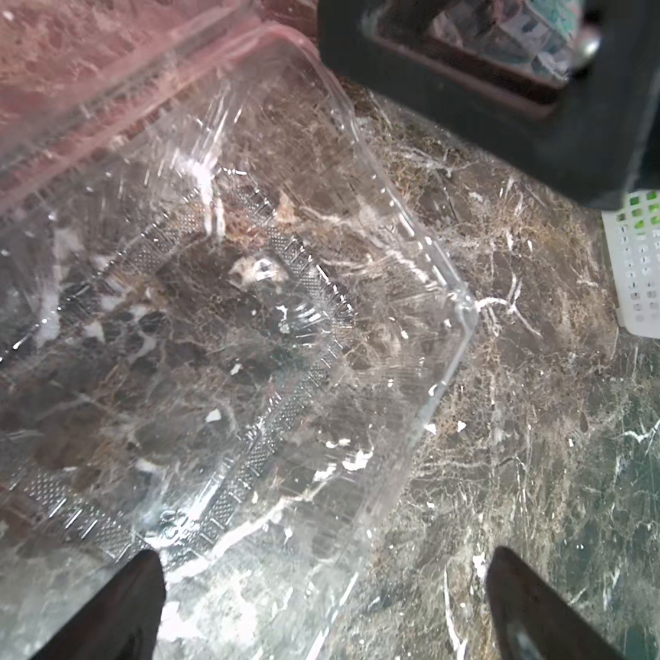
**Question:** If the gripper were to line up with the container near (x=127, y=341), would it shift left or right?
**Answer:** left

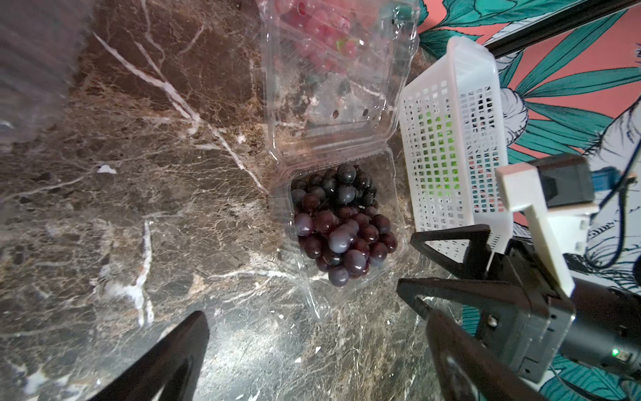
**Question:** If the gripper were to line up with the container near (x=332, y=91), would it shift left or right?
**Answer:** right

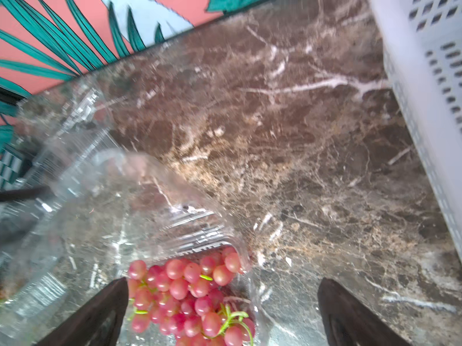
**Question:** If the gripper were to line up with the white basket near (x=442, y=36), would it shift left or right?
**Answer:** right

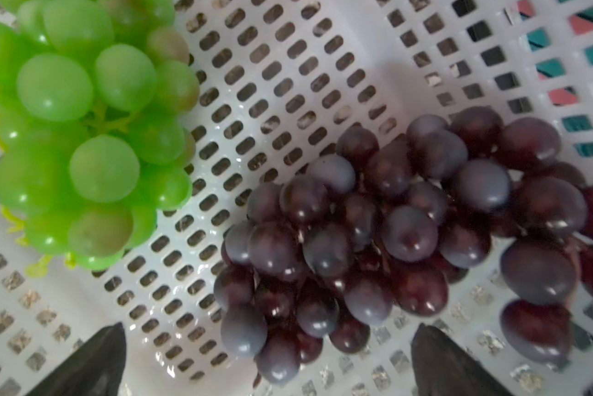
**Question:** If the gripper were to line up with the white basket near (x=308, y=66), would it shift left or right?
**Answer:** right

